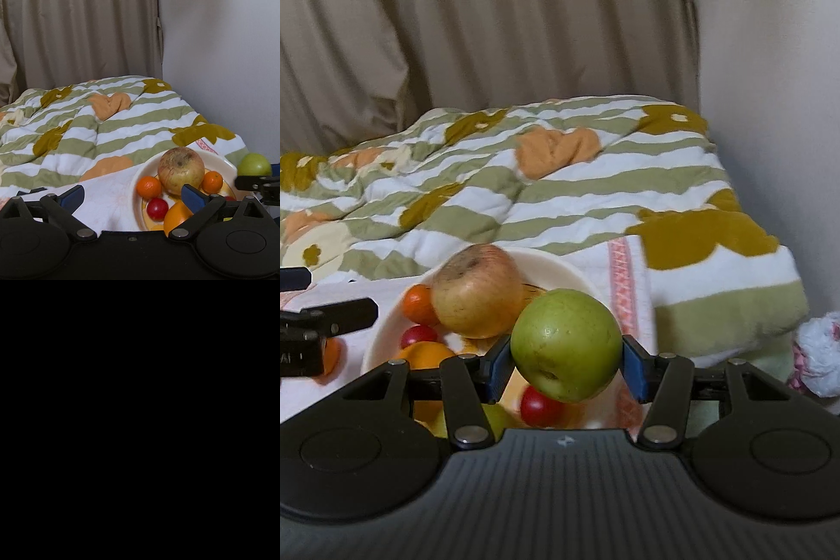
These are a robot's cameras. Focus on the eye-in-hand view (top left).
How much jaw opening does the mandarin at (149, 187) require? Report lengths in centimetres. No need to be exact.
4
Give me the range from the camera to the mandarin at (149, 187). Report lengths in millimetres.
217
